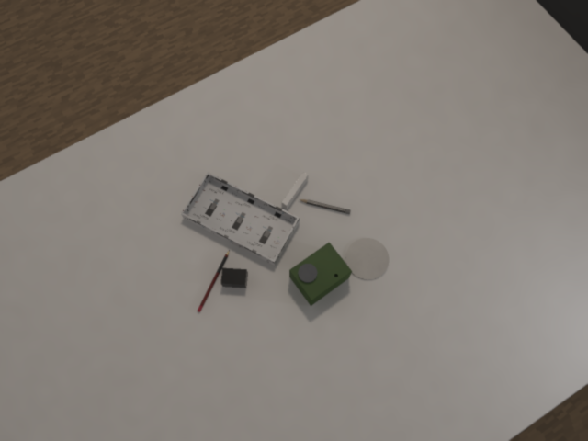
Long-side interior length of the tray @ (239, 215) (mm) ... 225
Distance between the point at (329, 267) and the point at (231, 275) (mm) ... 205
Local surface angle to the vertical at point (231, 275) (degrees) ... 90
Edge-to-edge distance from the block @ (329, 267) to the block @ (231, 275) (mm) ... 89
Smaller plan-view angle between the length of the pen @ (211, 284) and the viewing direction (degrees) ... 24
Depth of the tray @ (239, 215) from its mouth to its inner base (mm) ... 26
